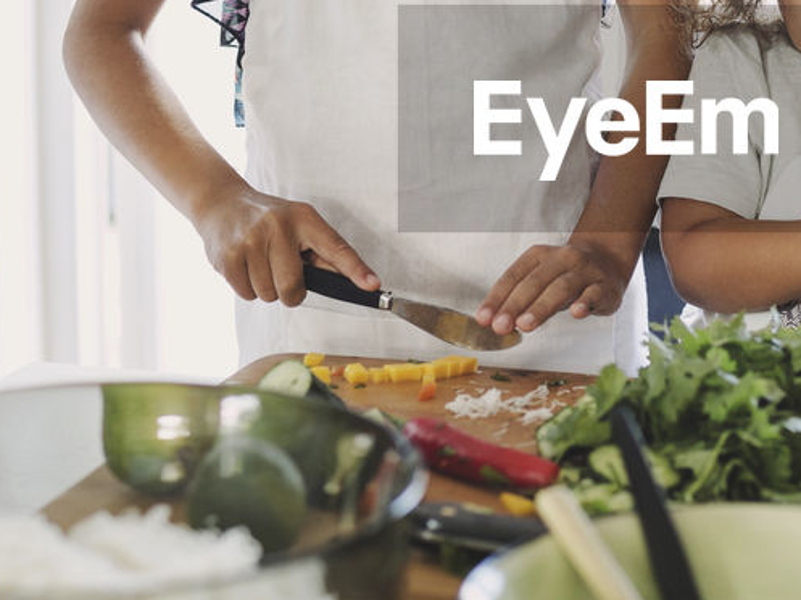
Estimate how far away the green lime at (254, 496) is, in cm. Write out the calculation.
Opposite edges: (197, 468), (306, 519)
True size ≈ 5.0 cm
Apparent size = √((306 - 197)² + (519 - 468)²) = 120 px
Focal length ≈ 1670 px
Distance = focal length × true size / apparent size = 1670 × 5.0 / 120 = 69.6 cm
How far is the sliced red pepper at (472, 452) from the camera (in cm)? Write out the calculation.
Opposite edges: (404, 428), (555, 481)
True size ≈ 8.9 cm
Apparent size = √((555 - 404)² + (481 - 428)²) = 160 px
Distance = focal length × true size / apparent size = 1670 × 8.9 / 160 = 92.9 cm
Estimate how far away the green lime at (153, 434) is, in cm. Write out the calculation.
Opposite edges: (102, 436), (214, 436)
True size ≈ 5.0 cm
Apparent size = 214 - 102 = 112 px
Distance = focal length × true size / apparent size = 1670 × 5.0 / 112 = 74.6 cm
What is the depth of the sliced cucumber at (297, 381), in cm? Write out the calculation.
Opposite edges: (258, 384), (336, 395)
True size ≈ 4.8 cm
Apparent size = √((336 - 258)² + (395 - 384)²) = 79 px
Distance = focal length × true size / apparent size = 1670 × 4.8 / 79 = 101.5 cm
